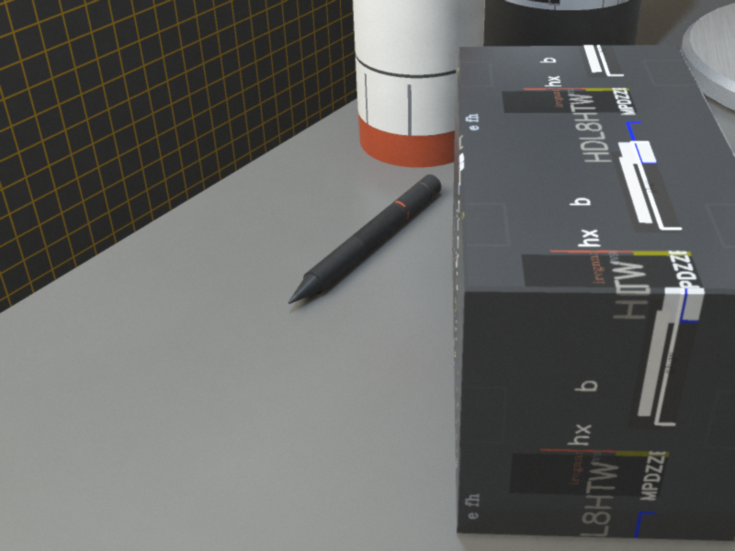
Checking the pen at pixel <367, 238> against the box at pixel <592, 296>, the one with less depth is the box.
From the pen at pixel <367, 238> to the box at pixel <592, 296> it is 6.0 inches.
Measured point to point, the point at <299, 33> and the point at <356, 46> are 22.7 inches apart.
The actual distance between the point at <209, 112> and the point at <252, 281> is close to 22.5 inches.
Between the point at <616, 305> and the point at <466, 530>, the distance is 3.1 inches.
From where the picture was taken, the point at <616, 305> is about 7.6 inches away.
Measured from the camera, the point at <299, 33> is 36.9 inches away.
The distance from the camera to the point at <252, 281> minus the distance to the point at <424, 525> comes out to 3.5 inches.
